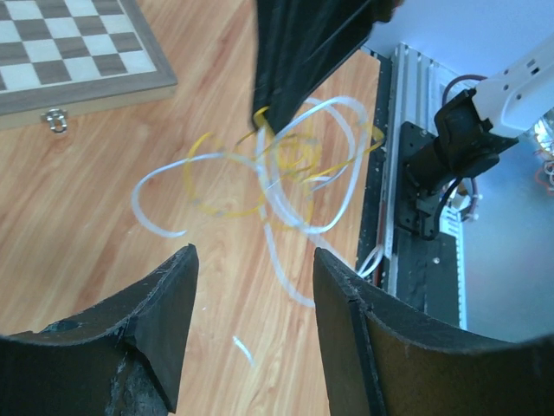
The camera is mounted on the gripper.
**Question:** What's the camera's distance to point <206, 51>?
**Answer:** 20.4 inches

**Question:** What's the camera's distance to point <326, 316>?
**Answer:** 4.6 inches

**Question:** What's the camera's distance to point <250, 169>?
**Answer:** 18.3 inches

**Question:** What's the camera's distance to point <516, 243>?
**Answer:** 23.7 inches

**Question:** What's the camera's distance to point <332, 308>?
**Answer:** 4.3 inches

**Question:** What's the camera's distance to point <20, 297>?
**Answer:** 12.0 inches

